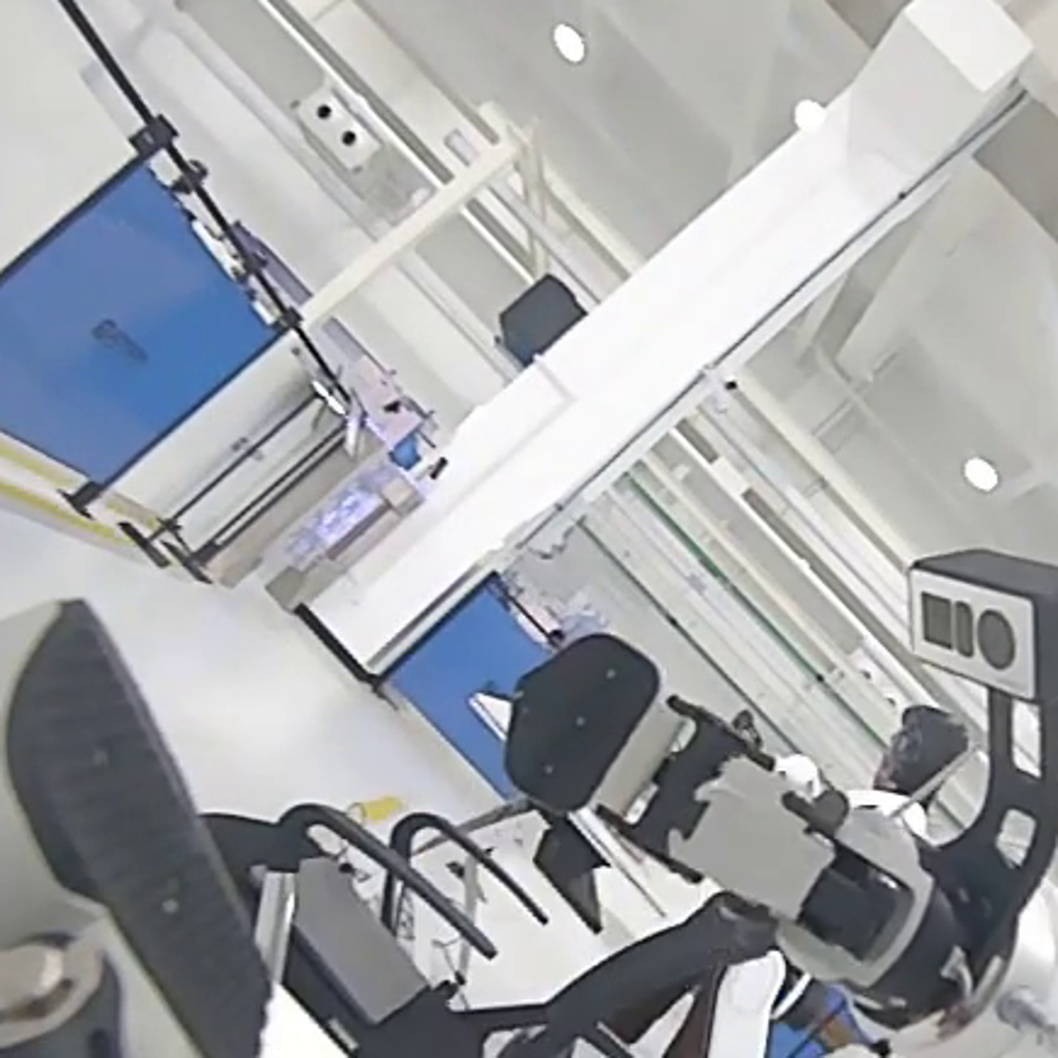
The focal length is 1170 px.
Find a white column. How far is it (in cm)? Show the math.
Position in the image: (696, 310)
Edges: (341, 641), (1007, 18)
Size in the image = sqrt((1007 - 341)^2 + (641 - 18)^2) = 912 px
Real size: about 330.1 cm
Distance = focal length * real size / size in the image = 1170 * 330.1 / 912 = 423.5 cm
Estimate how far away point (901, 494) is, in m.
6.22
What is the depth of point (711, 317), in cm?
434.9
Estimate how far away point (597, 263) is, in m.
6.18
